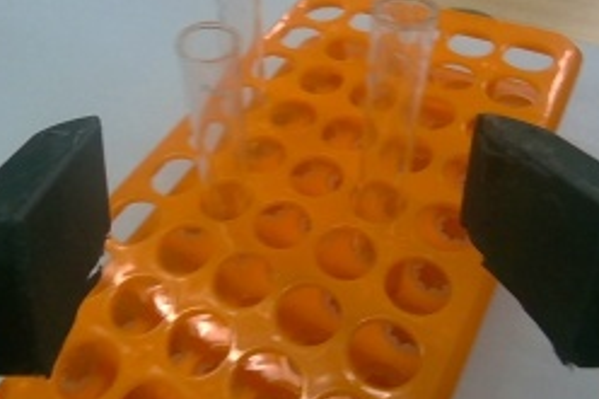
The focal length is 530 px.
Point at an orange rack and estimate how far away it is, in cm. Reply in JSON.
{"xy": [276, 330], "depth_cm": 14.5}
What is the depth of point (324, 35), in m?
0.233
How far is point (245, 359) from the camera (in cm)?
14.2
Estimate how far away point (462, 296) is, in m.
0.143
